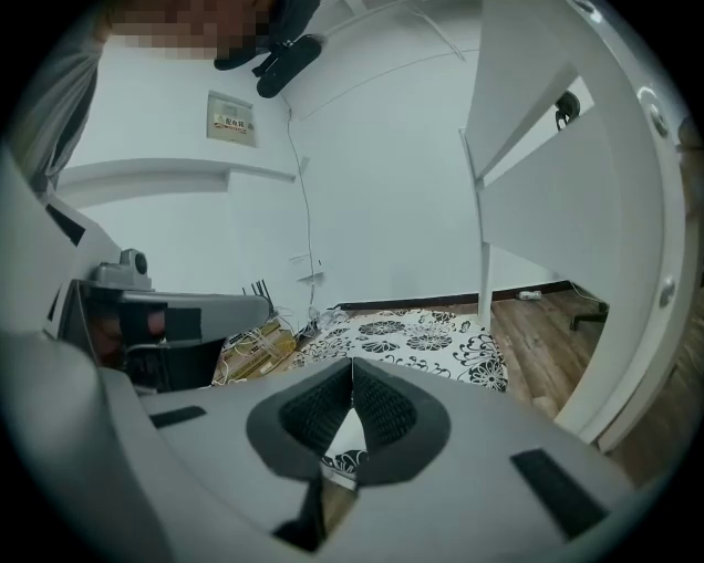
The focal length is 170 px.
What's the range from the camera to the cushion at [409, 330]? Reply in plain English.

Estimated at 345 mm.

What distance is the point at [231, 236] from the camera at? Reply in plain English.

Looks like 970 mm.

Of the two, the point at [507, 304] and the point at [354, 138], which is closest to the camera? Reply in plain English.

The nearer one is the point at [507, 304].

Estimate how far from the lens the point at [337, 148] is. Reply in plain English.

Maybe 1190 mm.

From this vantage point, how far off is the point at [390, 283]? Reply in plain English.

It's roughly 1384 mm from the lens.

From where this photo was taken, how far away is the point at [446, 311]? Reply in plain English.

It's roughly 1142 mm from the lens.

I want to know how far the point at [248, 289] is from the camera. Reply in plain English.

About 1033 mm.

